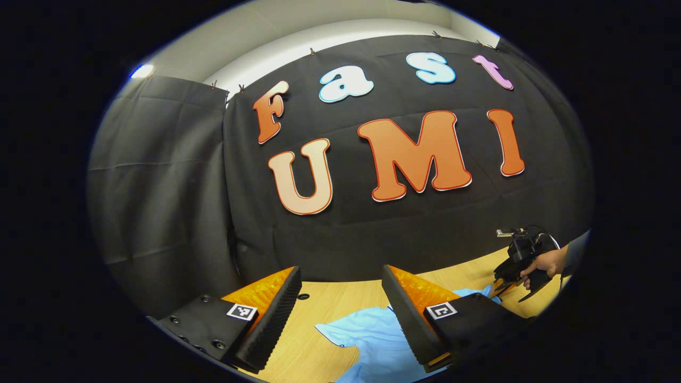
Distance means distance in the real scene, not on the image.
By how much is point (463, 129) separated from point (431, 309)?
0.64 meters

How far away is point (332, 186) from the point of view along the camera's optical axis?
0.63 metres

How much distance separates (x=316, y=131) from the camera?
63.1cm

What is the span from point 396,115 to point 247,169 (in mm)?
733

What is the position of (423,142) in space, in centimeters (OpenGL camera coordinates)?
(28.2, 20.8, -50.3)

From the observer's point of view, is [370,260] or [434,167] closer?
[434,167]

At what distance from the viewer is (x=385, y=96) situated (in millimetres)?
519

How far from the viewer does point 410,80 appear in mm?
473

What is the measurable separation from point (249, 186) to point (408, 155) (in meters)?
0.73

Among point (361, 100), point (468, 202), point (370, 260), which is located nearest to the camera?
point (468, 202)

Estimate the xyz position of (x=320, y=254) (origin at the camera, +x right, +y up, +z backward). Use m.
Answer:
(-0.087, -0.281, -0.682)

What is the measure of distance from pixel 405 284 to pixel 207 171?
0.96m

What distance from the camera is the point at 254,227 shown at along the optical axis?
2.442 feet

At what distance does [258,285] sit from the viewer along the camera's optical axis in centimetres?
10.2

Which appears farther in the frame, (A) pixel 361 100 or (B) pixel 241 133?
(B) pixel 241 133

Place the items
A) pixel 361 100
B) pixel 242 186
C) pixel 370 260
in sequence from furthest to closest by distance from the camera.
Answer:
pixel 242 186 > pixel 370 260 > pixel 361 100

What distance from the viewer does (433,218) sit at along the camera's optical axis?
0.54m

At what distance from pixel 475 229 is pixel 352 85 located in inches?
32.05

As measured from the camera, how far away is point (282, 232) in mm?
721

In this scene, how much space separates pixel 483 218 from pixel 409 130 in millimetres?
475

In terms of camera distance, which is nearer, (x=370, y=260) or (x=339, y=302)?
(x=339, y=302)

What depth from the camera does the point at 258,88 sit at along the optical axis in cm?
73.1

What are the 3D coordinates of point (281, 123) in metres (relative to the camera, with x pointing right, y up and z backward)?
(-0.272, 0.382, -0.694)
